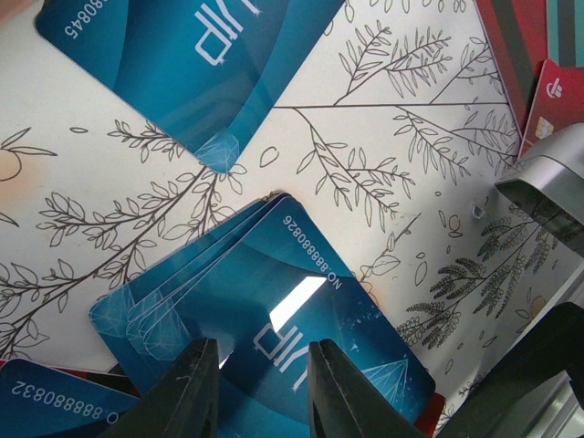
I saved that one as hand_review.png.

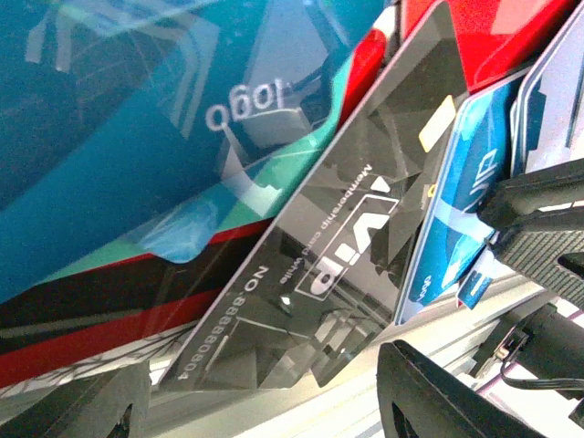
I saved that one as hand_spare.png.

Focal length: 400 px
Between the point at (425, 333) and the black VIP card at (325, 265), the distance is 13.7 centimeters.
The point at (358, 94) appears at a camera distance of 6.7 centimeters.
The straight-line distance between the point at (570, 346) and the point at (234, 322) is 38.4 centimeters.
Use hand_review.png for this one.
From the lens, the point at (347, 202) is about 12.4 centimeters away.
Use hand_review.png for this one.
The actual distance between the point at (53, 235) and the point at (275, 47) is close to 7.4 centimeters.
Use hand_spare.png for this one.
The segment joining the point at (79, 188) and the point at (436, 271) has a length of 12.5 centimeters.
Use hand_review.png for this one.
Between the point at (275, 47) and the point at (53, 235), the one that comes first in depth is the point at (53, 235).
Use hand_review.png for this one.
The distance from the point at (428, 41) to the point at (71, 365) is 14.3 centimeters.
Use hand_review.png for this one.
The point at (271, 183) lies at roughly 11.0 centimeters from the camera.
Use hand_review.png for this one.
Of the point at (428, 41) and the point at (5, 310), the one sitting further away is the point at (428, 41).
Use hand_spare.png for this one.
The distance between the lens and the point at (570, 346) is 35.7 centimeters.
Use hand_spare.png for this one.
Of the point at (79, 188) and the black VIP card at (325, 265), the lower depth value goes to the point at (79, 188).
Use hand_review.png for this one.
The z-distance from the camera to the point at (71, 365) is 8.7 centimeters.
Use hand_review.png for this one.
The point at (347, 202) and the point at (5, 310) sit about 9.4 centimeters from each other.
